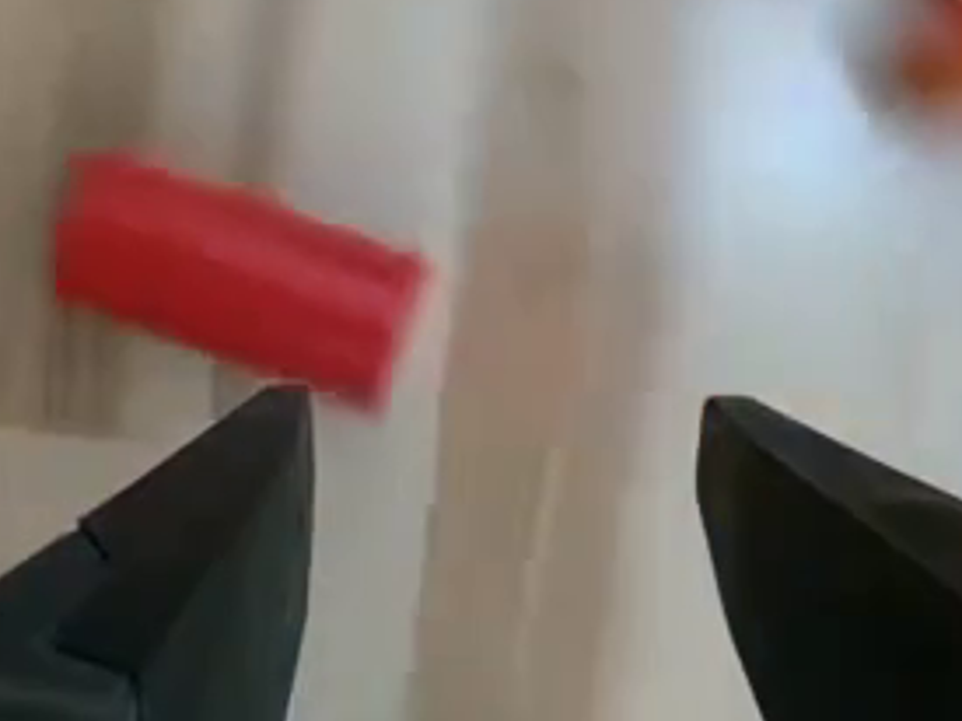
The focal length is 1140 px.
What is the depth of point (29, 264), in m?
0.215
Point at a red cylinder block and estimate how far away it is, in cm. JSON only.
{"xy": [271, 288], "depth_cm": 19.7}
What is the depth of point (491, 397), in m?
0.213
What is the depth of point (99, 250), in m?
0.199
